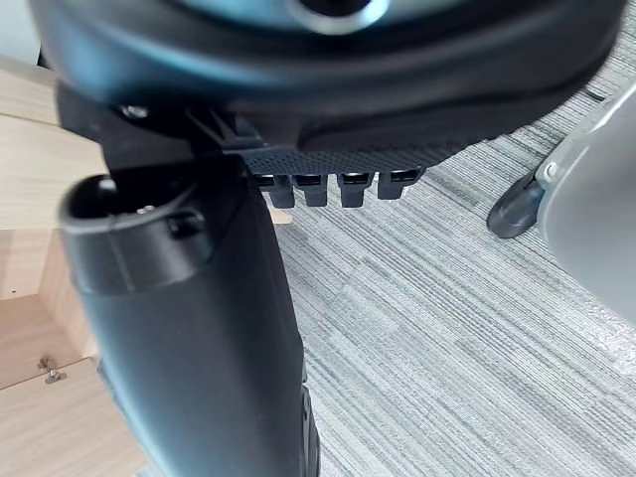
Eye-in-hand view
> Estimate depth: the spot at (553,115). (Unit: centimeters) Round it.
49 cm.
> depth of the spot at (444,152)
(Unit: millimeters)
68 mm.
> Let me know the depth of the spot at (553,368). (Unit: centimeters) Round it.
52 cm.
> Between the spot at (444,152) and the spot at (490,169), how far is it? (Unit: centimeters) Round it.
55 cm.
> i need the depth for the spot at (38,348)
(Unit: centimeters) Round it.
97 cm.
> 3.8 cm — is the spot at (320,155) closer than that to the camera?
No.
